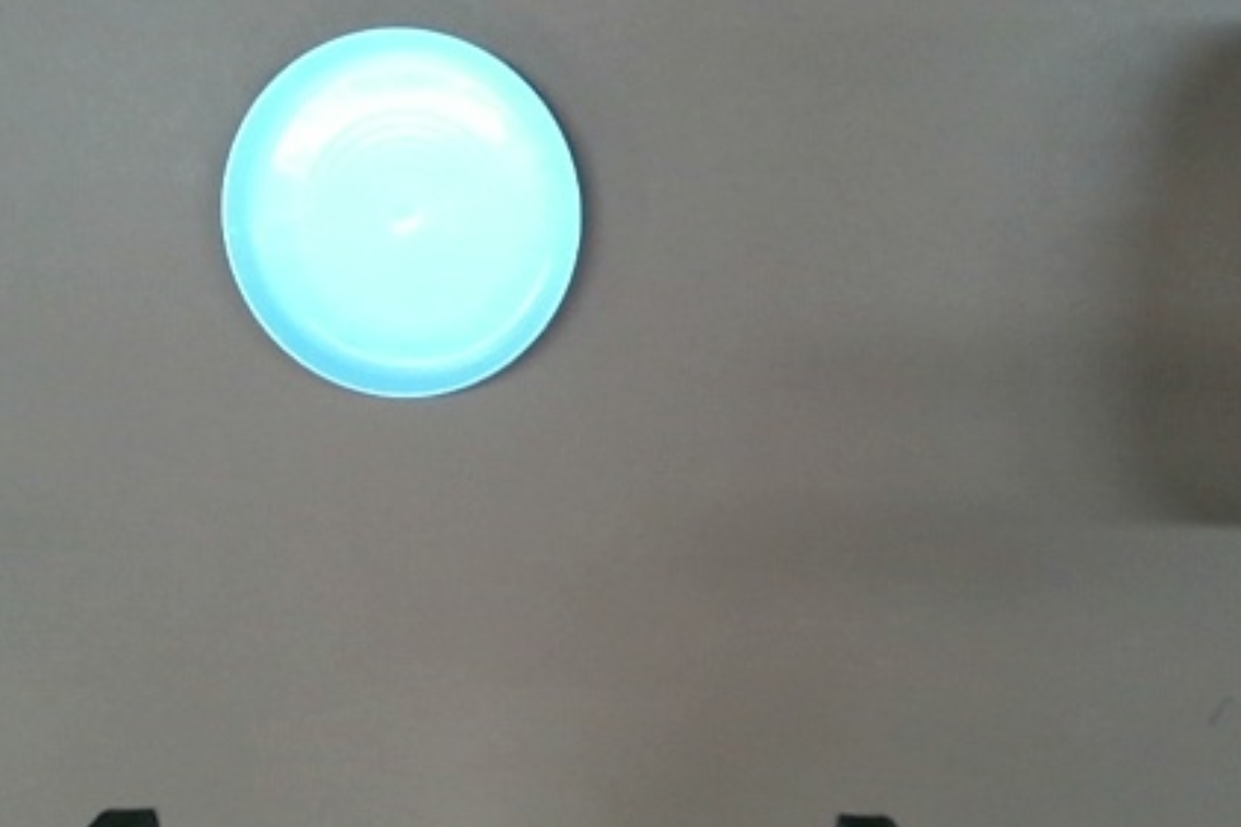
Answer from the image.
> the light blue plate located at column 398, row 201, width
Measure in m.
0.184 m
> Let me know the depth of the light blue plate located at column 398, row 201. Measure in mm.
592 mm
